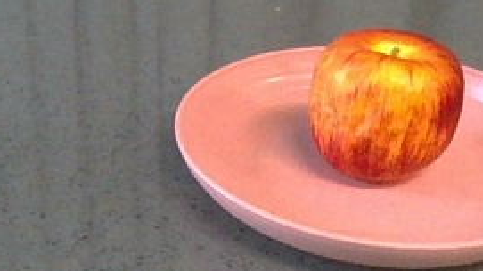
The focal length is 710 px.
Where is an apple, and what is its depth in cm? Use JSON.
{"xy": [387, 104], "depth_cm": 30.1}
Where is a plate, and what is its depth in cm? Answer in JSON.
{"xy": [246, 159], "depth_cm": 35.5}
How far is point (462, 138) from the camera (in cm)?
37.3
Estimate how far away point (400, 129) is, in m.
0.30
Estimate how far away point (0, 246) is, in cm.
30.4
